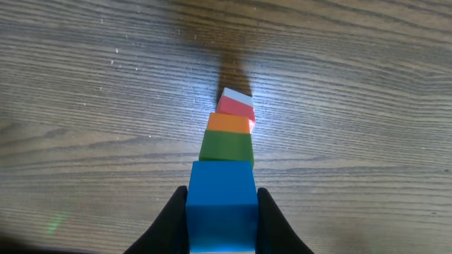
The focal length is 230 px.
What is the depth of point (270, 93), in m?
0.198
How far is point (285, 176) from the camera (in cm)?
23.8
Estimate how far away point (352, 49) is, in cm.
18.0
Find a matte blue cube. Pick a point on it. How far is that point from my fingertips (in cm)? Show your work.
Where the fingertips would meet: at (225, 200), depth ≈ 9.9 cm
Matte blue cube: at (222, 205), depth ≈ 7.8 cm
Forward = object depth - fingertip depth = 7.8 - 9.9 = -2.1 cm
Right of the fingertips ≈ -0.1 cm
Down from the fingertips ≈ -0.5 cm
Straight-line distance = sqrt(forward^2 + right^2 + down^2) = sqrt((-2.1)^2 + (-0.1)^2 + (-0.5)^2) = 2.2 cm
